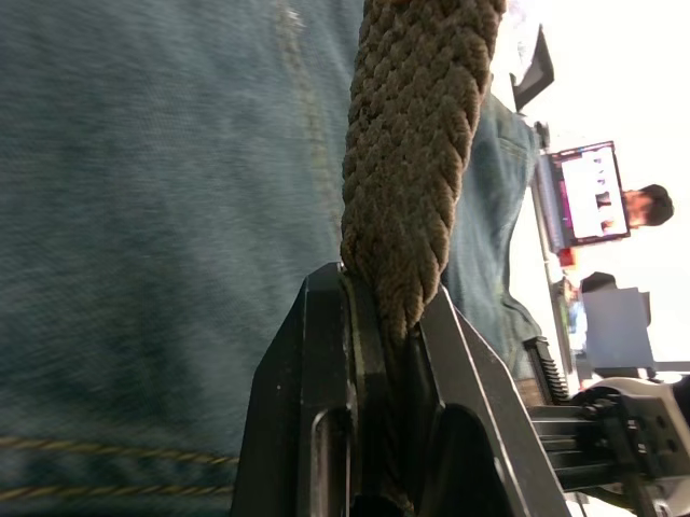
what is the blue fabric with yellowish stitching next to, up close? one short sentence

The blue fabric is next to the black gripper jaws.

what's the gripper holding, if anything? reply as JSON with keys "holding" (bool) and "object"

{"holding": true, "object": "tan braided strap"}

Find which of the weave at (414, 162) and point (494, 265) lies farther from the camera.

Point (494, 265)

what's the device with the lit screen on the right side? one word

Laptop

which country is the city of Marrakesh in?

Morocco

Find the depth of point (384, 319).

66 millimeters

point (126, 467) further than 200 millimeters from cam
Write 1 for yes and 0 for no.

0

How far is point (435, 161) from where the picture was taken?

64 millimeters

